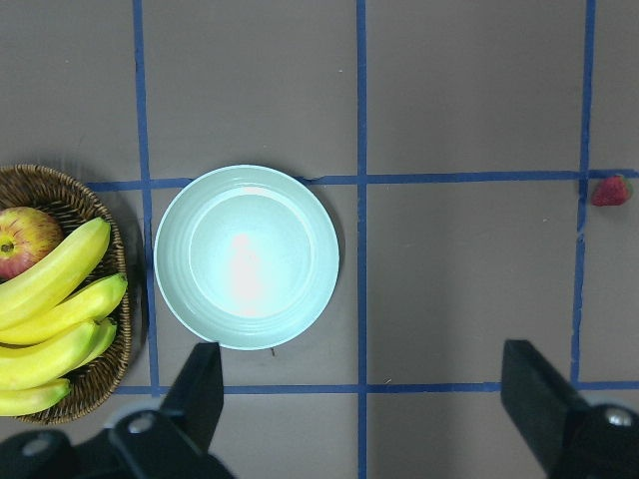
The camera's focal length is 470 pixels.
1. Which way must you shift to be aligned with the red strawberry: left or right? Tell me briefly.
The red strawberry? right.
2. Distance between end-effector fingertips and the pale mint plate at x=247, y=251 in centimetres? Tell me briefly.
About 37.1 centimeters from the pale mint plate.
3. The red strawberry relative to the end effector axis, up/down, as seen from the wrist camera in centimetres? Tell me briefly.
1.8 centimeters up relative to the gripper axis.
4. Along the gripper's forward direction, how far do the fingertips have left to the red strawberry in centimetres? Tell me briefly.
Looks like 33.6 centimeters.
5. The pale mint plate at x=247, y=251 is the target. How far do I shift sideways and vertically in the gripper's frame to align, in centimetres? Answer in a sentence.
Move 10.9 centimeters left and 5.1 centimeters down.
